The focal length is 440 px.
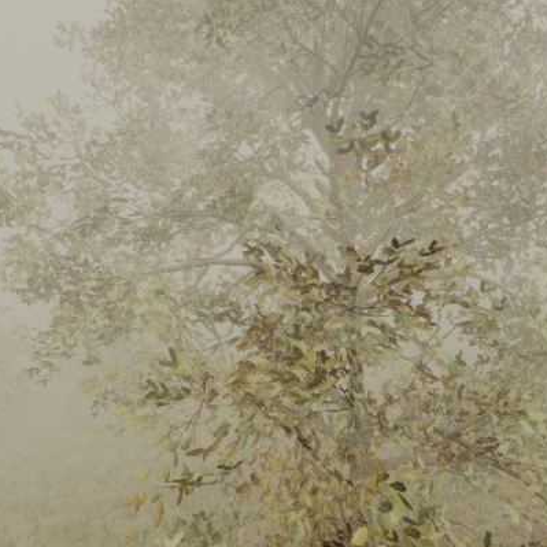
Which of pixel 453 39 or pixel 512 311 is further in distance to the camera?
pixel 512 311

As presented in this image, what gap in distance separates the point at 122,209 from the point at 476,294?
6164mm

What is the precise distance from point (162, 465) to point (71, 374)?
28.4 feet

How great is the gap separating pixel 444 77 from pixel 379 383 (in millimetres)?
14668

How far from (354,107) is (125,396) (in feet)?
23.0

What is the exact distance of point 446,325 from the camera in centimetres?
2776

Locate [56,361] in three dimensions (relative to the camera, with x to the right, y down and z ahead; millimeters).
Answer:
(-9344, 3608, 20513)

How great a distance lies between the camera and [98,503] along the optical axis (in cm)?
1203

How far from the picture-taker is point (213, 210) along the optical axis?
20.0ft

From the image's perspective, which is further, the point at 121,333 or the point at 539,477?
the point at 121,333

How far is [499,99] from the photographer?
667 cm

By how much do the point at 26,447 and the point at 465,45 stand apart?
1604cm

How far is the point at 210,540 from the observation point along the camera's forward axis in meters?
6.28

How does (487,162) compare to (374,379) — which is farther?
(374,379)

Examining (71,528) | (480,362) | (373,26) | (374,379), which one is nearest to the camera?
(373,26)

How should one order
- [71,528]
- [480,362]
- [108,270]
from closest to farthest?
[480,362], [108,270], [71,528]

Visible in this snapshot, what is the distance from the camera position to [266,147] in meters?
7.76

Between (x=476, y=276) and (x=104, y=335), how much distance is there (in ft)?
23.1

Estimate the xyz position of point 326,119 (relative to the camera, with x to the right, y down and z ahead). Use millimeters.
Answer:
(1017, -2897, 7813)

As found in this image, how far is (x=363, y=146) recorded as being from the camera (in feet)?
14.2

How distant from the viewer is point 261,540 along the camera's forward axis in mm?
10254

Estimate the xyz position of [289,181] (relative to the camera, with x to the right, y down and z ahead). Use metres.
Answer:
(0.35, -1.85, 8.44)

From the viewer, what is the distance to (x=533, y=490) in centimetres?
467
